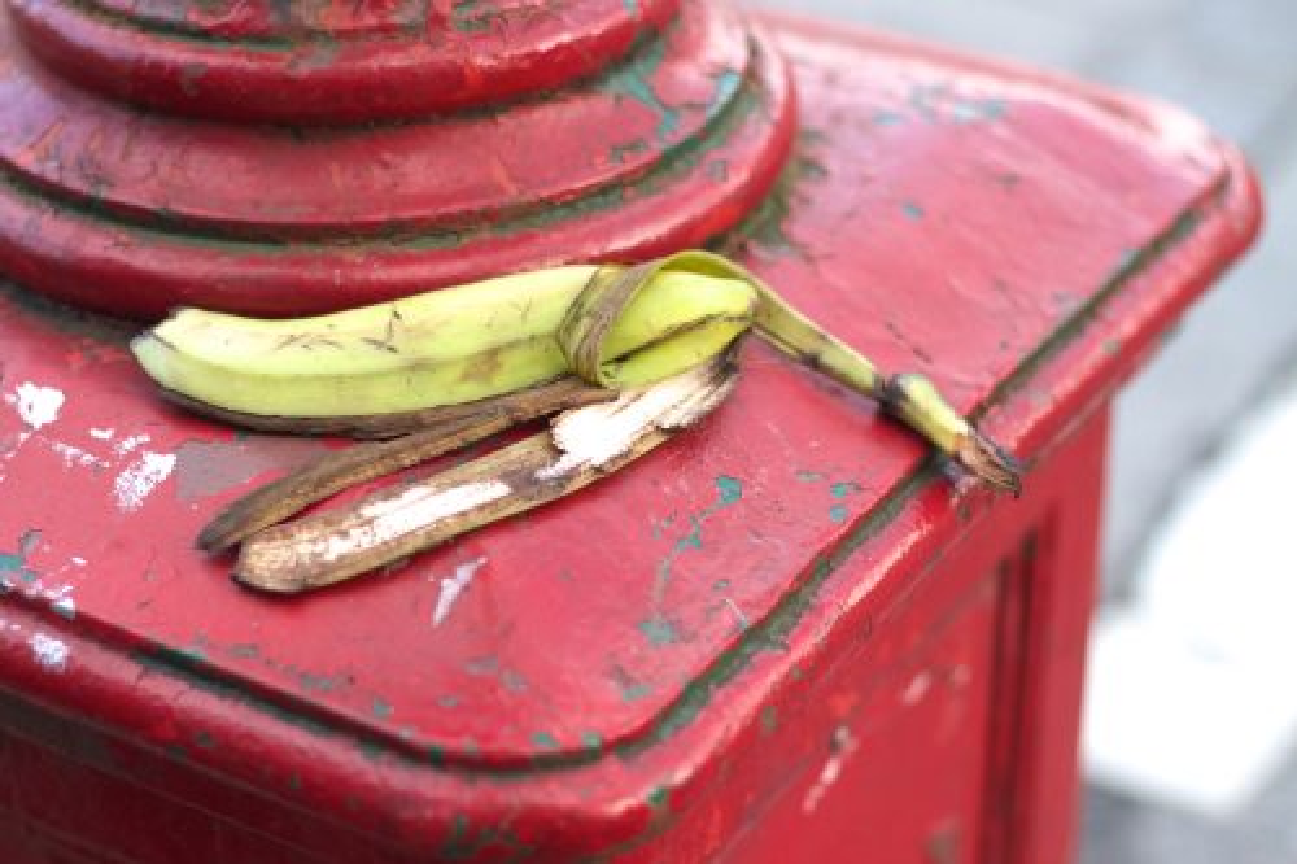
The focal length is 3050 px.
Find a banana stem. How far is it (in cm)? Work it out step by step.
Position in the image: (862, 372)
Endpoints: (665, 258), (1018, 481)
Size in the image = sqrt((1018 - 665)^2 + (481 - 258)^2) = 418 px
Real size: about 9.0 cm
Depth = focal length * real size / size in the image = 3050 * 9.0 / 418 = 65.7 cm
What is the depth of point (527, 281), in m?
0.65
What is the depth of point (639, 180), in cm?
67.4
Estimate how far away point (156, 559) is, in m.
0.61
